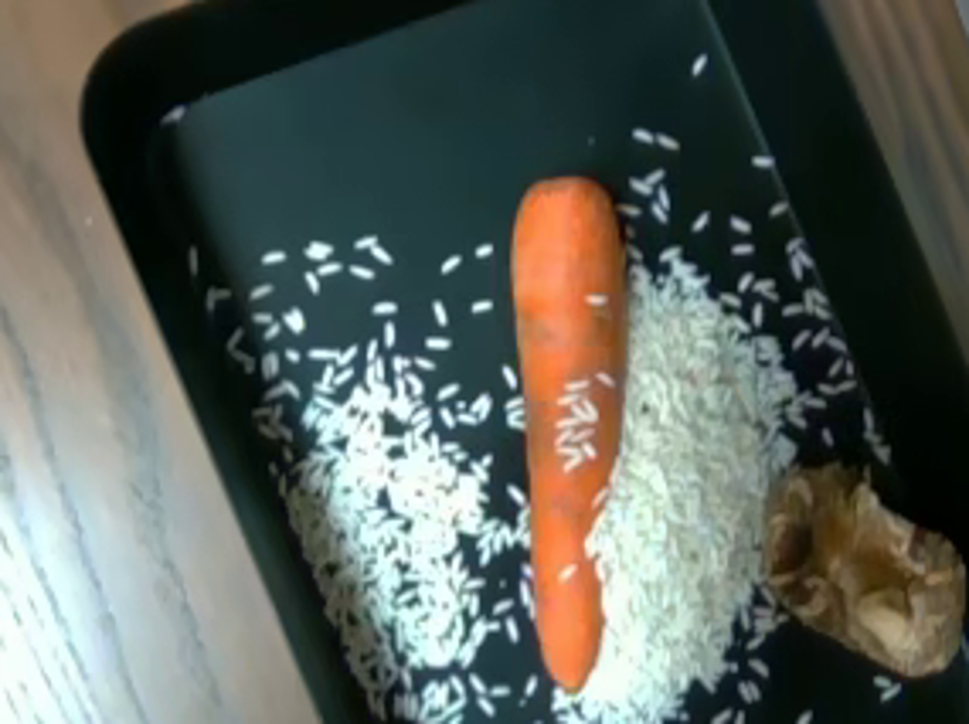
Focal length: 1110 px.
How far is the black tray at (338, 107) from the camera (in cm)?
30.0
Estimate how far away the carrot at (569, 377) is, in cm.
30.0
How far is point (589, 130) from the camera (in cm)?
31.8
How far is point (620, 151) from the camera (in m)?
0.319
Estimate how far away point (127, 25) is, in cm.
30.4
